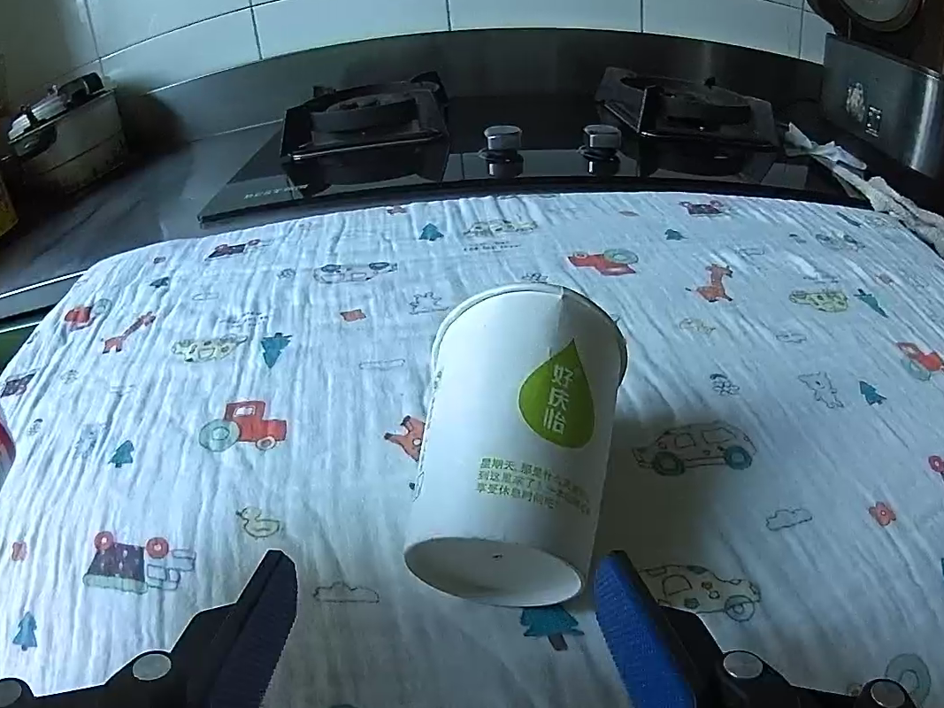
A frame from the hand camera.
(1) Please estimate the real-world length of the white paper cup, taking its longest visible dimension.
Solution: approximately 10.2 cm
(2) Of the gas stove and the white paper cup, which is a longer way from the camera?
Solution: the gas stove
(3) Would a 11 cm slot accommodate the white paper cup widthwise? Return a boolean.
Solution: true
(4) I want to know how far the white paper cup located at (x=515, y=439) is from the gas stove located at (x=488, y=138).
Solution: approximately 46.3 cm
